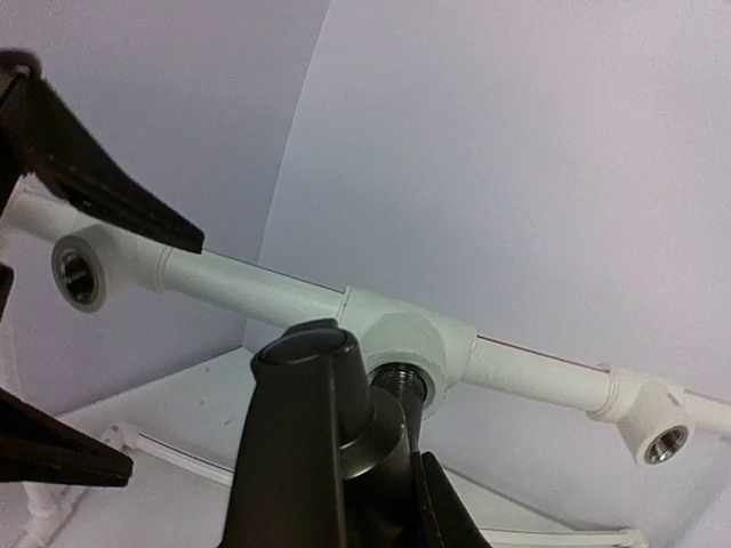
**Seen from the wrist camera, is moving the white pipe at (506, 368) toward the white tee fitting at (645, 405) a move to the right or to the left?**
right

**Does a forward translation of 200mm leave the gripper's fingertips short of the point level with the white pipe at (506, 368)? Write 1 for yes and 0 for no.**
0

